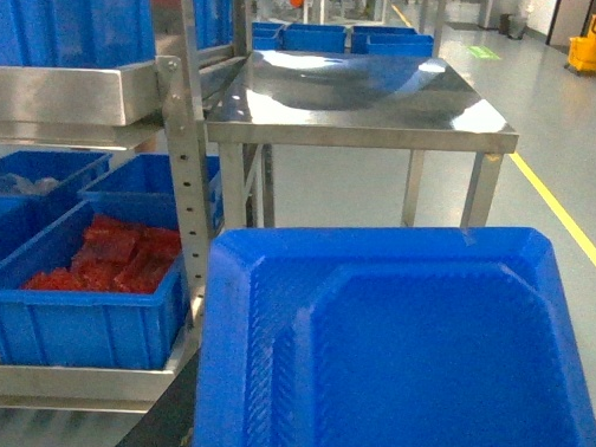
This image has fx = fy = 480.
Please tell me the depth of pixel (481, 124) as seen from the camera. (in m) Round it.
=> 0.86
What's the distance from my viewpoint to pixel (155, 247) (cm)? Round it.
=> 118
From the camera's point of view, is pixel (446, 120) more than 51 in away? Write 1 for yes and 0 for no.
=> 0
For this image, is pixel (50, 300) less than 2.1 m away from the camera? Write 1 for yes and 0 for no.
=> 1
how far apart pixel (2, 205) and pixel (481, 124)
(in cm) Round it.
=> 118
